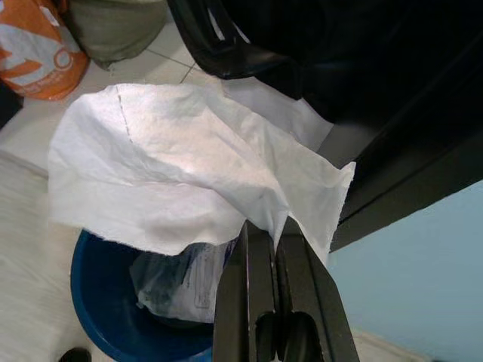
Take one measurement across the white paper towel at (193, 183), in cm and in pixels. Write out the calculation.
Real span ≈ 6.6 cm
Edge pixels: (172, 254), (221, 96)
Span in pixels = √((221 - 172)² + (254 - 96)²) = 165 px
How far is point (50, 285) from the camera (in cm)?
70.4
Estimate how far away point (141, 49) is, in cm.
100.7
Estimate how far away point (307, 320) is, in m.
0.07
